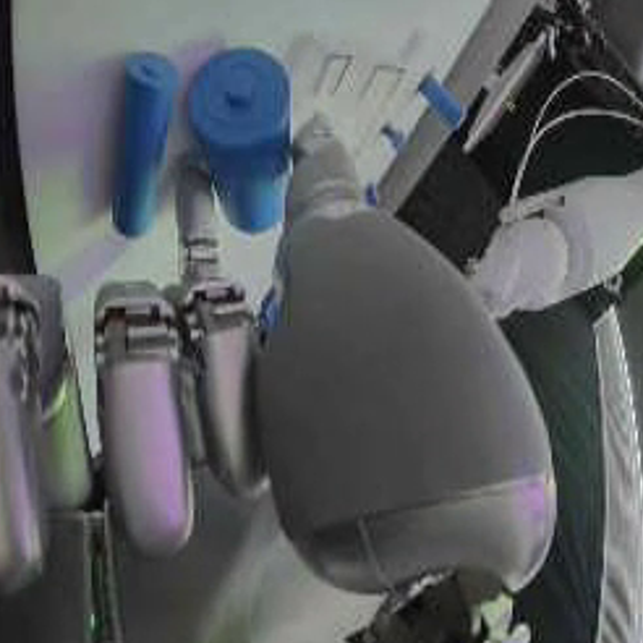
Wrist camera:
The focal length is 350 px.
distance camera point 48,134 Depth: 0.070m.
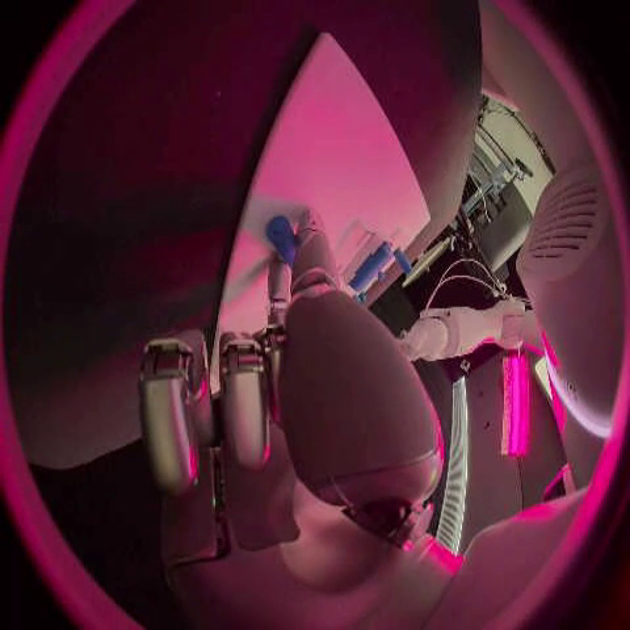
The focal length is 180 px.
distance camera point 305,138 Depth: 0.073m.
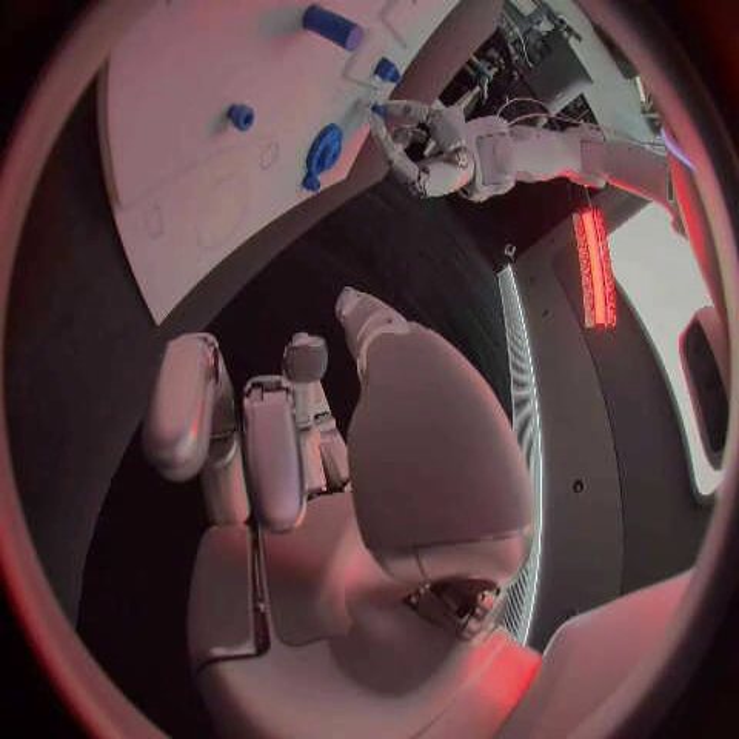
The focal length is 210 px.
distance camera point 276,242 Depth: 0.317m.
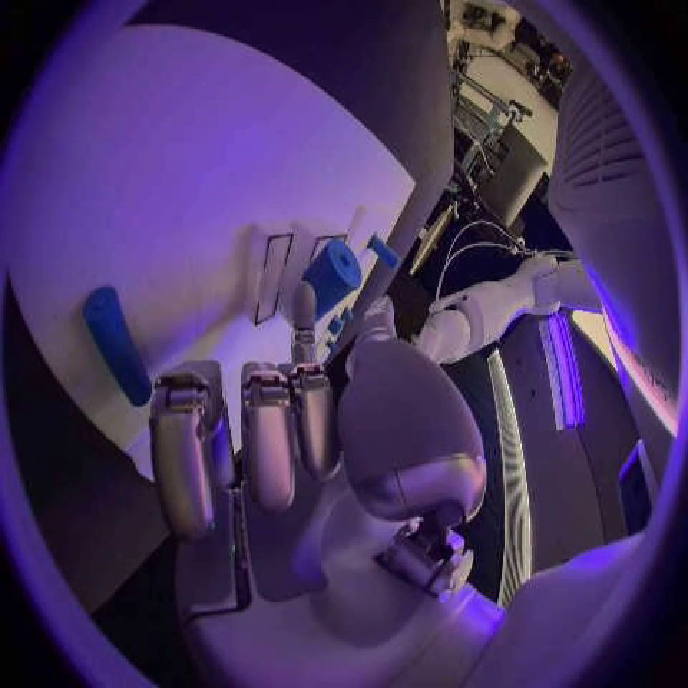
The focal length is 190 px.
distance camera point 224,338 Depth: 0.127m.
